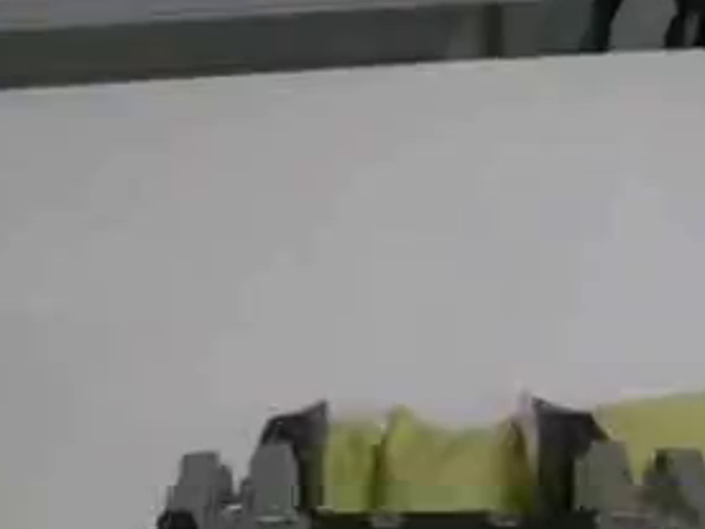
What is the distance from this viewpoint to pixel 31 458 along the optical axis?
8.33 inches

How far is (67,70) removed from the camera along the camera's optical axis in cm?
123.3

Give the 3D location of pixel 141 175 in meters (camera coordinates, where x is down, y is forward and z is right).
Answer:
(-0.035, 0.331, -0.082)

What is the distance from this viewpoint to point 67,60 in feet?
4.017

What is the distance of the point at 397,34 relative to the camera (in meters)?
1.239

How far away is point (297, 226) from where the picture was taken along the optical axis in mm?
297

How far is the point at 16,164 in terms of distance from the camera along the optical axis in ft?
1.122

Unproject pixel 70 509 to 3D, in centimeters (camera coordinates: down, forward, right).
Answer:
(5.6, 19.9, -6.5)

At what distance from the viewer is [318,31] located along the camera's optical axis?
1.232 metres

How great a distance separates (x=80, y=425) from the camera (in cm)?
22.1

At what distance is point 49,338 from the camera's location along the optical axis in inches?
9.82
